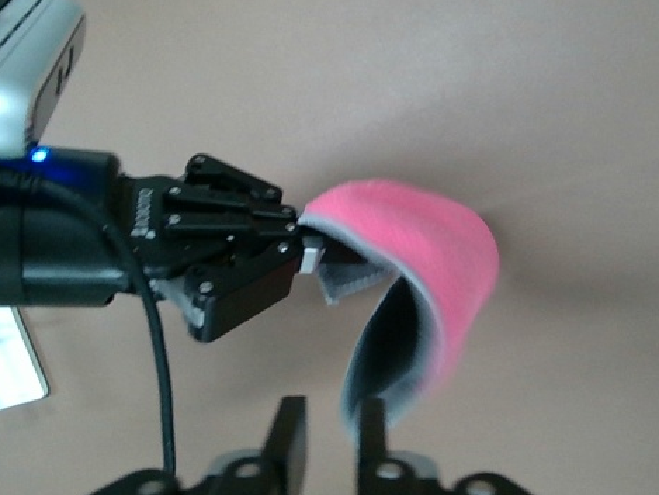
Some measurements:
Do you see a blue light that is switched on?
Yes, a blue light is on.
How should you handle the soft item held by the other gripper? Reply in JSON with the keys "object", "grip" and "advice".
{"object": "pink and grey cloth", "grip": "gentle pinch on a free edge", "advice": "Close your fingers on the hanging fabric before the other gripper lets go, and avoid pulling hard."}
How far does the camera sit from the point at <33, 433>? Give it in cm.
~83.1 cm
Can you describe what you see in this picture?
A black robotic gripper with a cable and a blue light holds a curled piece of pink and grey fabric above a plain beige-brown surface, with the tips of another gripper at the bottom edge.
Based on this photo, what's the distance between the towel at <416, 281> and the point at <203, 96>? Give it in cm.
~41.2 cm
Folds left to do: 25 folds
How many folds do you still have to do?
25 folds
